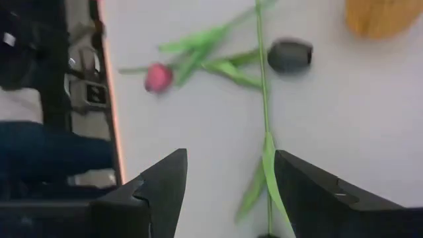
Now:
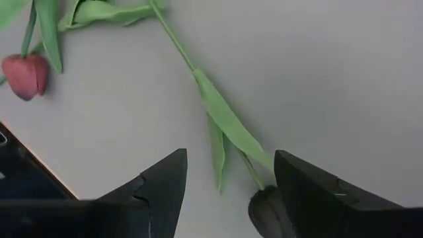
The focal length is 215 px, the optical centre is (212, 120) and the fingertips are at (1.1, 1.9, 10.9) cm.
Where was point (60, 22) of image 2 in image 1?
[199, 61]
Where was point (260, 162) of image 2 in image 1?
[279, 210]
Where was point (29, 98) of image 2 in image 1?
[149, 90]
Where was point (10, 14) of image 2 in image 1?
[179, 46]
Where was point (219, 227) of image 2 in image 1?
out of view
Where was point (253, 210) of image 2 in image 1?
out of view
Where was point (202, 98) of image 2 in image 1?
[263, 150]
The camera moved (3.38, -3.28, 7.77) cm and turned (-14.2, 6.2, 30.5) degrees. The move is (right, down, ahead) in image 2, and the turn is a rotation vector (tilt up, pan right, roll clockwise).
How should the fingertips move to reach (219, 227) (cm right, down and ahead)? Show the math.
Match in image 1: out of view, so can't triangulate
Estimated depth: about 21.2 cm
Right of the camera = (x - centre x) * depth / focal length = (219 - 212) * 21.2 / 215 = 0.7 cm
Down from the camera = (y - centre y) * depth / focal length = (227 - 120) * 21.2 / 215 = 10.6 cm
From the fingertips = (right, down, depth) - fingertips = (0.7, 10.6, 21.2) - (1.1, 1.9, 10.9) = (-0.4, 8.7, 10.3) cm
Between the fingers? no
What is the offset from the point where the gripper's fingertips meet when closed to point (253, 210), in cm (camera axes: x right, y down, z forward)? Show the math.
Match in image 1: out of view, so can't triangulate
Estimated depth: about 16.6 cm
Right of the camera = (x - centre x) * depth / focal length = (253 - 212) * 16.6 / 215 = 3.2 cm
Down from the camera = (y - centre y) * depth / focal length = (210 - 120) * 16.6 / 215 = 6.9 cm
From the fingertips = (right, down, depth) - fingertips = (3.2, 6.9, 16.6) - (1.1, 1.9, 10.9) = (2.1, 5.0, 5.7) cm
Between the fingers? no
